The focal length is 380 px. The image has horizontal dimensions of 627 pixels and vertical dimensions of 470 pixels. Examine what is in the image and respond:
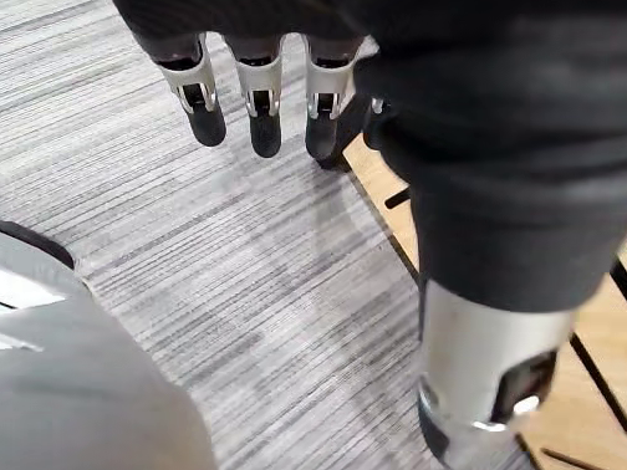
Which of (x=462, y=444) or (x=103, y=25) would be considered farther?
(x=103, y=25)

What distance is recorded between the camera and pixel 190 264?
55.3 cm

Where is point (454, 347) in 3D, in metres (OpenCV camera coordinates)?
(0.029, 0.023, 0.078)

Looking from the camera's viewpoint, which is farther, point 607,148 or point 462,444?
point 462,444

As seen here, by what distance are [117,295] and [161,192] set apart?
6.32 inches

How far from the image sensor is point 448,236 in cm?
6.6

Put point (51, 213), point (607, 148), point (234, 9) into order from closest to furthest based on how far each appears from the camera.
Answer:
point (607, 148) < point (234, 9) < point (51, 213)

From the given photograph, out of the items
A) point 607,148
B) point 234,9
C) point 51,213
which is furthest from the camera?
point 51,213

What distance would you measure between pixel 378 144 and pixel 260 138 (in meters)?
0.137

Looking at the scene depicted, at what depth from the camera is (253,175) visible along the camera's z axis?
0.602 m

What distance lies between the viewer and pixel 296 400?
569 mm

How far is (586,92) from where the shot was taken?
0.047 m

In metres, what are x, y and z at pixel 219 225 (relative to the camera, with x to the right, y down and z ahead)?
(-0.145, -0.015, 0.575)

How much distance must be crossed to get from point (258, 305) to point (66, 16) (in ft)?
1.751

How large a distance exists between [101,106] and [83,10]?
6.52 inches

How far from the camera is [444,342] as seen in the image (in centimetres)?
7.9

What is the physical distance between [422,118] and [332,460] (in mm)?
627

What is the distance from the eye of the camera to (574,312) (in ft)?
0.234

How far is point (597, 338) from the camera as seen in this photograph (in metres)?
0.369

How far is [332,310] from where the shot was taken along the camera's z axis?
0.611 m

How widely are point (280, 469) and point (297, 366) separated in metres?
0.150

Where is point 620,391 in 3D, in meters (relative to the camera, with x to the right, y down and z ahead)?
(0.302, 0.154, 0.378)

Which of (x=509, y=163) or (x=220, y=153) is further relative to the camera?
(x=220, y=153)
